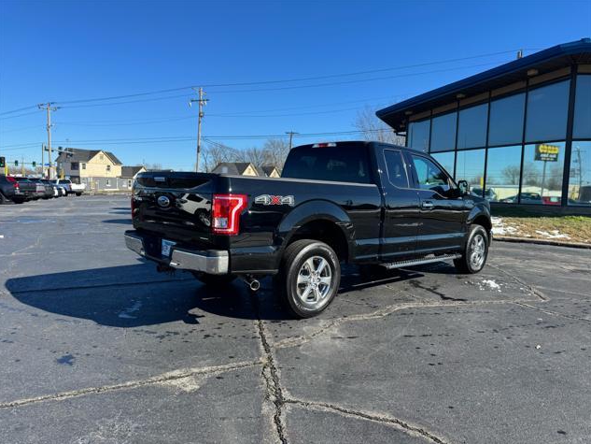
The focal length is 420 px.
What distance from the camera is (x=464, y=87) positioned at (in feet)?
58.9

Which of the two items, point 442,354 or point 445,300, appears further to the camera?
point 445,300

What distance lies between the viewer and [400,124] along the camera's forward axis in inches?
1073

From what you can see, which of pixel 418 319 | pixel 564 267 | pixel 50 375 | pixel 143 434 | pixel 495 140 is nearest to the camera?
pixel 143 434

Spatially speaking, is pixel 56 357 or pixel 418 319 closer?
pixel 56 357

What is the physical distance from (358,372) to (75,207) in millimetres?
22976

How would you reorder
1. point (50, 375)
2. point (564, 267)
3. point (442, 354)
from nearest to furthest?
point (50, 375)
point (442, 354)
point (564, 267)

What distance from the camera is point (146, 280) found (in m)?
6.15

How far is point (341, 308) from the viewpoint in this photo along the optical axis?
5.03 meters

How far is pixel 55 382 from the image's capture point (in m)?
3.08

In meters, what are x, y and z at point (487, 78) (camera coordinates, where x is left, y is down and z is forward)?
(-7.66, -5.72, 16.76)

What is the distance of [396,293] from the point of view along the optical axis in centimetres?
577

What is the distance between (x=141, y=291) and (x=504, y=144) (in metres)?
16.9

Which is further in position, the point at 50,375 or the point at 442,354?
the point at 442,354

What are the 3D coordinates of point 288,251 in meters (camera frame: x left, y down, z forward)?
(0.08, 0.31, 4.36)

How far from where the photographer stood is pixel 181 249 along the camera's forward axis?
4.07m

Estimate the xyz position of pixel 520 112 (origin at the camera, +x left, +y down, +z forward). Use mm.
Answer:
(-9123, -4428, 17072)

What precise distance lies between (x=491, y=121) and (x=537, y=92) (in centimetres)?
228

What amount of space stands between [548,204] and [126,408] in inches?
679

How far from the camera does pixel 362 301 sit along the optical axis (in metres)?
5.37

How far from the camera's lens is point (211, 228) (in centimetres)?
387

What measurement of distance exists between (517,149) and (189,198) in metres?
16.8

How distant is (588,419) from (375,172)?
10.9 feet
